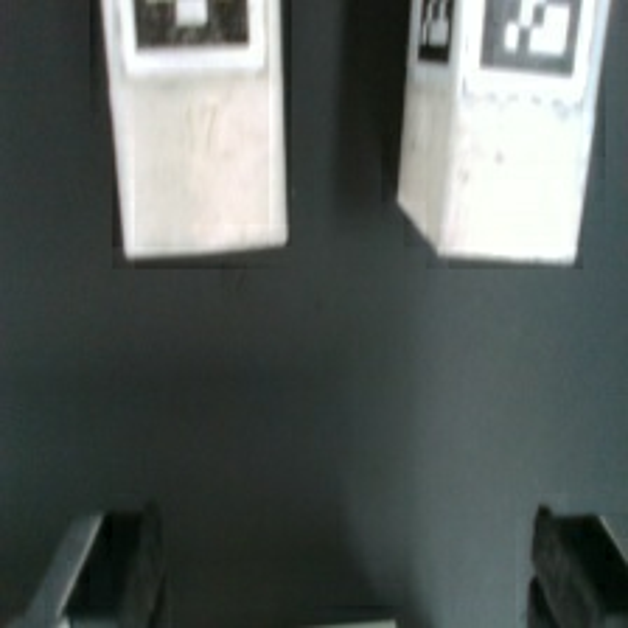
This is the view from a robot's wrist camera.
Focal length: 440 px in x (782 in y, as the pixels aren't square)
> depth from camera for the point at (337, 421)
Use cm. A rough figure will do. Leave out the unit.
13
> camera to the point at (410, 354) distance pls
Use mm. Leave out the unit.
130
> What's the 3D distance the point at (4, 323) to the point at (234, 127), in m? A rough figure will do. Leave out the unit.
0.07
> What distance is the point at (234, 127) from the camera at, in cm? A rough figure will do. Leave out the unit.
8
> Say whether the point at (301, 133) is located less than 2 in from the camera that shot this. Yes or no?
No.
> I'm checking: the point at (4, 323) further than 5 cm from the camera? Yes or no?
Yes.
